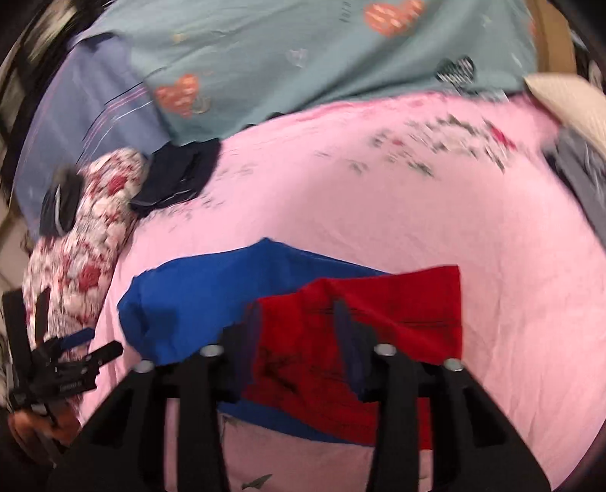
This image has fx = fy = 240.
The depth of the surface at x=323, y=221 is 12 in.
The depth at the surface at x=429, y=118 is 15 in.
The surface at x=374, y=80 sits 17 in from the camera.
